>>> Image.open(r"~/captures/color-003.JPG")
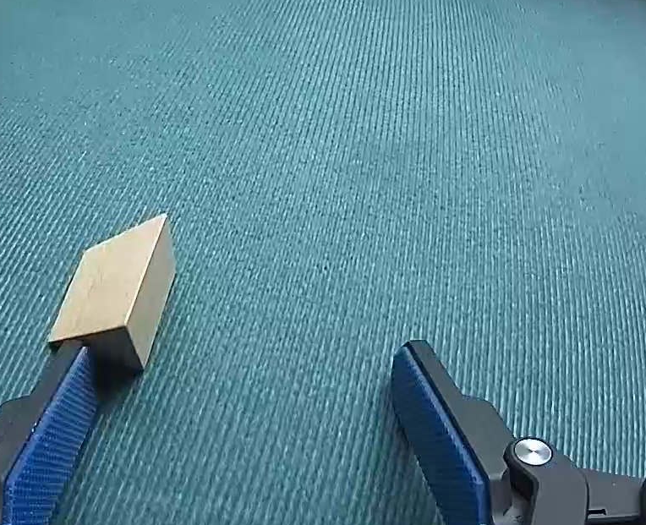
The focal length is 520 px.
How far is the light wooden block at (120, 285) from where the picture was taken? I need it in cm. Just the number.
11.0

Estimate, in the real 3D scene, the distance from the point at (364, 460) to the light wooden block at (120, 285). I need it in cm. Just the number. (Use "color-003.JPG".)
7.0

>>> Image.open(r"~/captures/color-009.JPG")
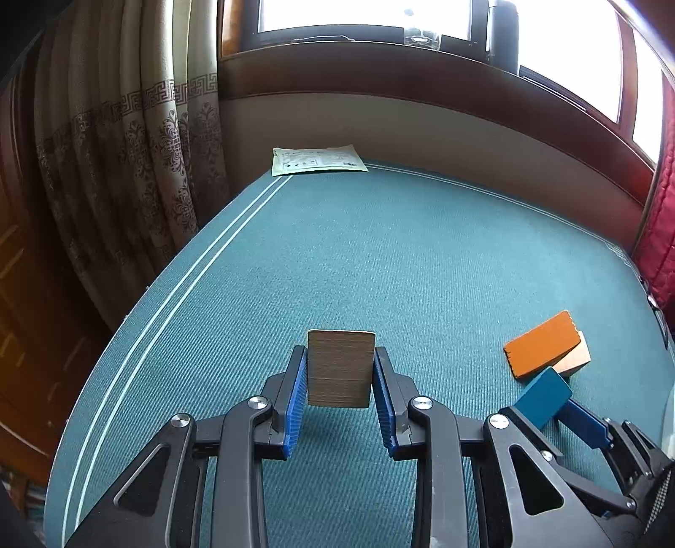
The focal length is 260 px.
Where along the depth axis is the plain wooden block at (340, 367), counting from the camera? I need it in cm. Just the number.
11.2

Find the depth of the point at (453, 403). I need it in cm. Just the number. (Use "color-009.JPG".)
13.8

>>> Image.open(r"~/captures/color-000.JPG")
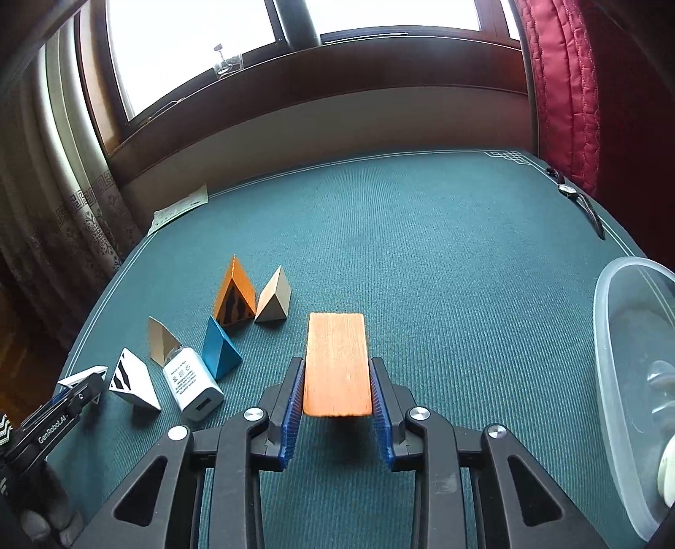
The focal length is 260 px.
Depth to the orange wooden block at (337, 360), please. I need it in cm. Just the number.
11.1

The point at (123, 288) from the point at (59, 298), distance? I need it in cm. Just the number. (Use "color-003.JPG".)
3.4

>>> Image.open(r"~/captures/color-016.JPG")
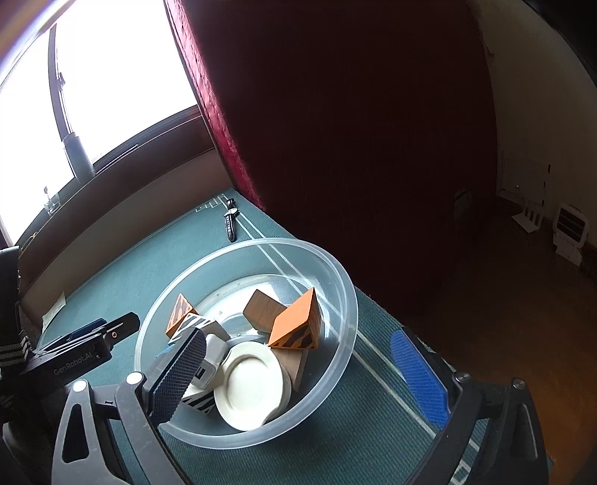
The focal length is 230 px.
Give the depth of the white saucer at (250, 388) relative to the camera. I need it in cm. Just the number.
13.9

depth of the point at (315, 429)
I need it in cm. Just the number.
13.1

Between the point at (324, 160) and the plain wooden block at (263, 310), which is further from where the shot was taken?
point at (324, 160)

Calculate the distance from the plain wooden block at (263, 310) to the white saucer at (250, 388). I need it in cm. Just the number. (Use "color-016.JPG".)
8.0

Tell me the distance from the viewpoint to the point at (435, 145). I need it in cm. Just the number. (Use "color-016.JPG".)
60.8

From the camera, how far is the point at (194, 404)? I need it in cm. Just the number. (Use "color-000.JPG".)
13.3

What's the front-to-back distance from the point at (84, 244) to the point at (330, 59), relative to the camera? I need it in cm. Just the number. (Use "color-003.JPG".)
5.9

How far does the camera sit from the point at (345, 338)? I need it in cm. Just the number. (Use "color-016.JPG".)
14.9

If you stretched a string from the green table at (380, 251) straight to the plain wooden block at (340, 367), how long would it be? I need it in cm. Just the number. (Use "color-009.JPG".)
14.6

